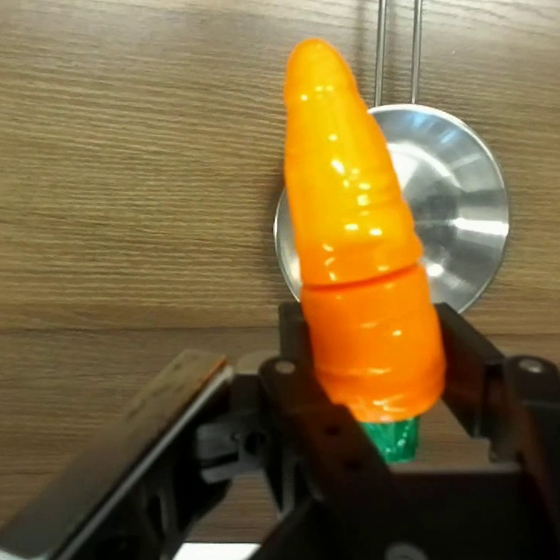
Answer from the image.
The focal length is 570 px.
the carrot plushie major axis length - 113mm.
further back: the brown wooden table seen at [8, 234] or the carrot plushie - The brown wooden table.
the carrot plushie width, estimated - 30mm.
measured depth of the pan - 353mm.
